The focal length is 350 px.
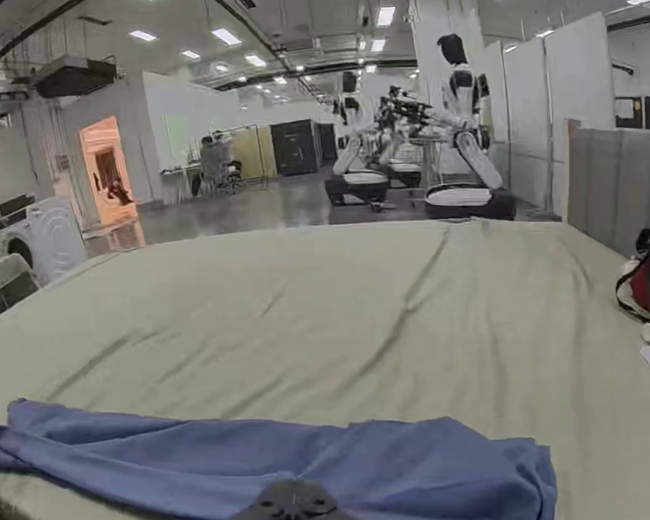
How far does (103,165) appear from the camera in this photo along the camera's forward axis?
6869 mm

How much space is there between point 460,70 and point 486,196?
3.028ft

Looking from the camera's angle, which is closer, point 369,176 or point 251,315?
point 251,315

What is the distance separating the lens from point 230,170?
7.08 metres

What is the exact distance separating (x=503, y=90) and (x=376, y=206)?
2.21m

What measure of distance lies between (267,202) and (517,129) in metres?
3.53

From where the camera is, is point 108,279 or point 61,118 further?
point 61,118

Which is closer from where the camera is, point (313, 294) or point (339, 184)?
point (313, 294)

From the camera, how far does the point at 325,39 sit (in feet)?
25.02

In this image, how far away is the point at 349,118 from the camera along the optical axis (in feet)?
12.32

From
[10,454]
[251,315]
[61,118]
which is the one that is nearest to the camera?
[10,454]

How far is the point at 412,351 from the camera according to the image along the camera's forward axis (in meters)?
0.46

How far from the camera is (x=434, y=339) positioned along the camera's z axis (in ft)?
1.59

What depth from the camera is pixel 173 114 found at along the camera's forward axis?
7136 millimetres

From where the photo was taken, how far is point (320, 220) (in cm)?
366.2

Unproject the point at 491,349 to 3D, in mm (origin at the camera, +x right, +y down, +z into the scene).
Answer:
(233, 115, 445)

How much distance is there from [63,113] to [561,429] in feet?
30.98

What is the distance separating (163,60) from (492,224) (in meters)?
8.83

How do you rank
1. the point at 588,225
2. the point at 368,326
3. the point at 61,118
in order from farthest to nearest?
the point at 61,118 > the point at 588,225 > the point at 368,326

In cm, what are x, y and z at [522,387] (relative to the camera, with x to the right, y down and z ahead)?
(24.4, 14.2, 36.5)

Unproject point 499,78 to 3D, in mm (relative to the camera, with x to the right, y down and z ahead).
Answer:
(2101, -2290, 3671)

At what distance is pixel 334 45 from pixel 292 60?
3.551 ft

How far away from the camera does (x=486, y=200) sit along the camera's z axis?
239.8 cm
